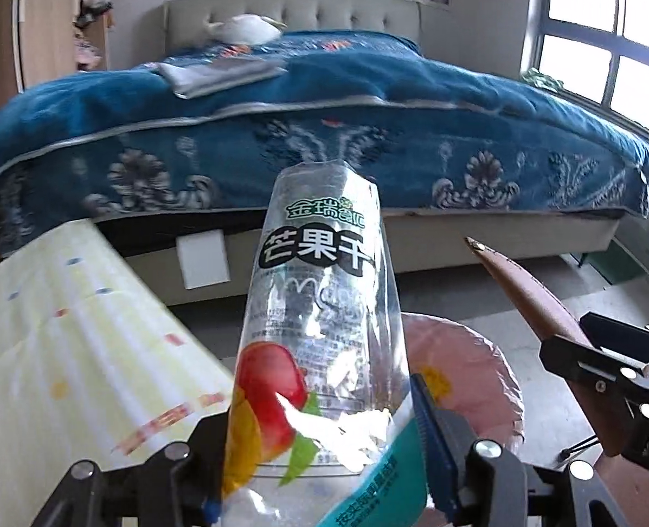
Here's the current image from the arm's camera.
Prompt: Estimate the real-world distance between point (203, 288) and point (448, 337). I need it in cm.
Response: 43.9 cm.

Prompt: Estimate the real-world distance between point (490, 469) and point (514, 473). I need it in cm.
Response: 0.6 cm.

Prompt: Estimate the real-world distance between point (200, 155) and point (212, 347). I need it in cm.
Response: 43.7 cm.

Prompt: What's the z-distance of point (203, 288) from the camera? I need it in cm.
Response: 60.2 cm.

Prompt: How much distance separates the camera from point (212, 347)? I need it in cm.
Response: 70.1 cm.

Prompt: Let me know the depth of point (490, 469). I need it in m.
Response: 0.060 m.

